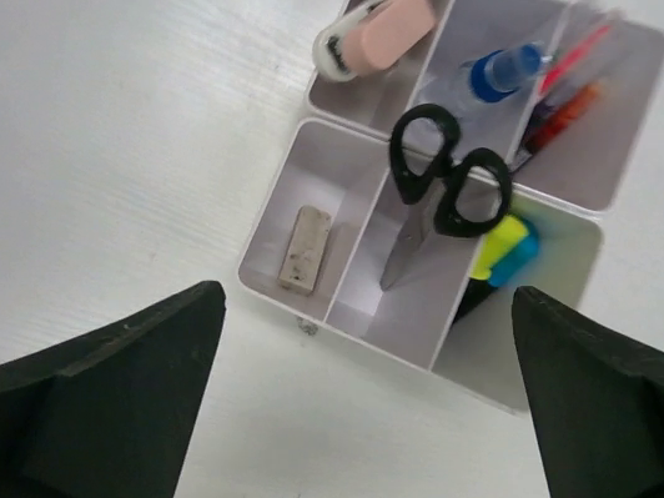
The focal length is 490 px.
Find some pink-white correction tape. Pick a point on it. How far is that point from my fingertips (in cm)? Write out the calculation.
Where the fingertips would meet: pixel (365, 292), depth ≈ 14.9 cm
Pink-white correction tape: pixel (372, 26), depth ≈ 21.8 cm
Forward = object depth - fingertip depth = 21.8 - 14.9 = 6.9 cm
Right of the fingertips ≈ 0.1 cm
Down from the fingertips ≈ -11.1 cm
Total distance = √(forward² + right² + down²) = √(6.9² + 0.1² + (-11.1)²) = 13.1 cm
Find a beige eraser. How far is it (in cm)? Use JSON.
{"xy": [305, 251], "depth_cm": 29.9}
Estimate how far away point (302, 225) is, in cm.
30.6
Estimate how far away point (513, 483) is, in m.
0.366
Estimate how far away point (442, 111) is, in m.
0.208
